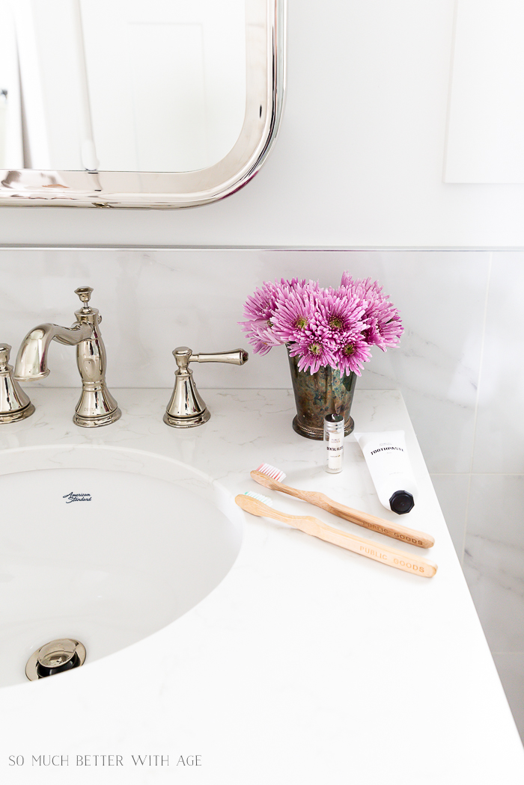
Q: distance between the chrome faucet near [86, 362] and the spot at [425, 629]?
0.476 meters
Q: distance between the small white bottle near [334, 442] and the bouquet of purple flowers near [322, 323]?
0.120 meters
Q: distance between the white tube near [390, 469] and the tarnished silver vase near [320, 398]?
0.116 meters
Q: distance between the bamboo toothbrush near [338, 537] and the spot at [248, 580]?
0.091 meters
